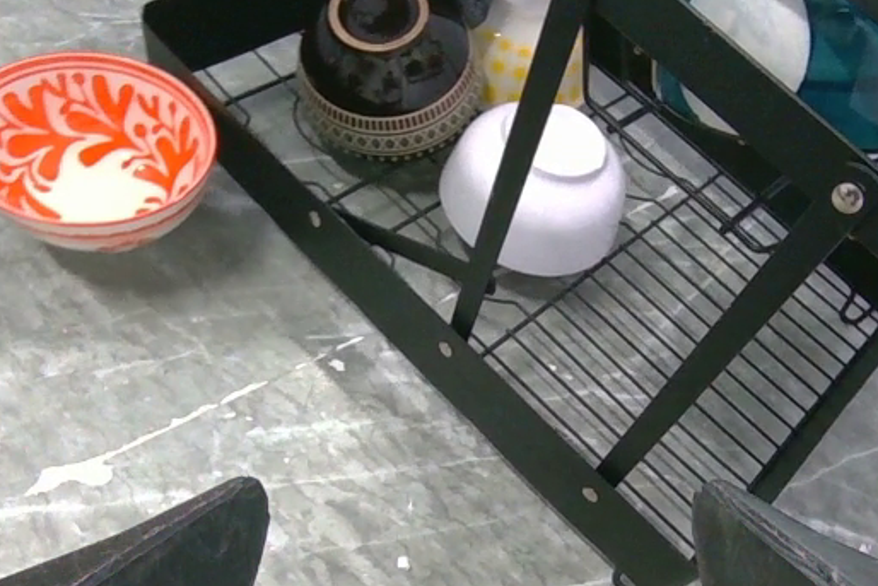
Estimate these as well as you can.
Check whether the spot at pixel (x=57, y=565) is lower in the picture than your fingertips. Yes
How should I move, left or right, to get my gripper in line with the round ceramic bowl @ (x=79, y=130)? Left
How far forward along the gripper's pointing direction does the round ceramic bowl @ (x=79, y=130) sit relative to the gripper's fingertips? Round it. 28 centimeters
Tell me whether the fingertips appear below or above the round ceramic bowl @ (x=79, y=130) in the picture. Below
